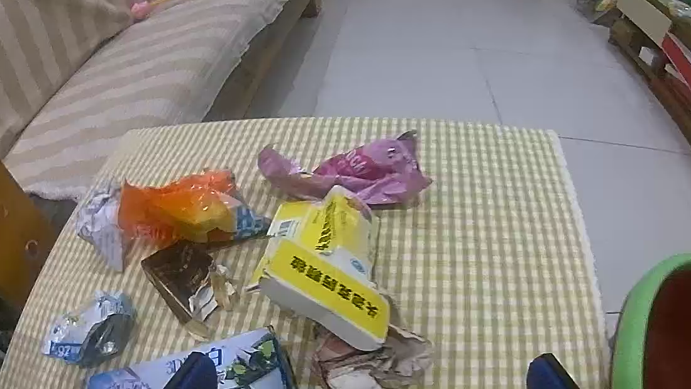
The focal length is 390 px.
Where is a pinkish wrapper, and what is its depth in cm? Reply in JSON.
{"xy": [380, 172], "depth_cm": 31.0}
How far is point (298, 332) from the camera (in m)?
0.261
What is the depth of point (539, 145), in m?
0.361
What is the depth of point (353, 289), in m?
0.199
